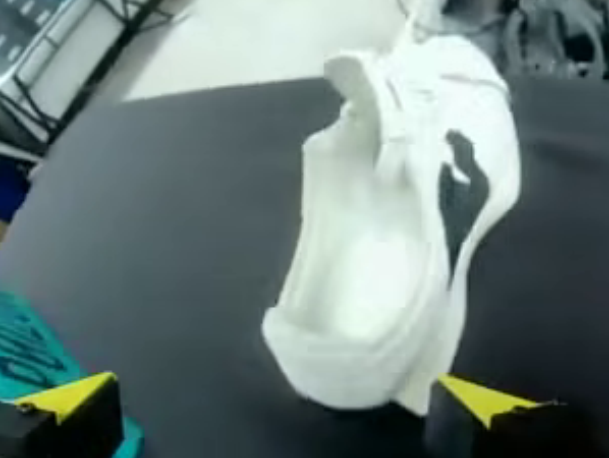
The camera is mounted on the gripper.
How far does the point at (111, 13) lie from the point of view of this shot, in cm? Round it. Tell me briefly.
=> The point at (111, 13) is at a depth of 281 centimeters.
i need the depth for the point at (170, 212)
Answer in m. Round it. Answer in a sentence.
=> Along the camera's viewing axis, the point at (170, 212) is 0.47 meters out.
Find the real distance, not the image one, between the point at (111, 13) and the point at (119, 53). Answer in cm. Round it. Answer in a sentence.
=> In the real scene, the point at (111, 13) and the point at (119, 53) are separated by 35 centimeters, point to point.
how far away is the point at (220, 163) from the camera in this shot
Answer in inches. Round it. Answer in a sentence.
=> The point at (220, 163) appears at a camera distance of 18 inches.
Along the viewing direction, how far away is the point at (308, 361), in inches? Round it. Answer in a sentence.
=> The distance from the camera to the point at (308, 361) is 7 inches.
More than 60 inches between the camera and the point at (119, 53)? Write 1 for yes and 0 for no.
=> 1
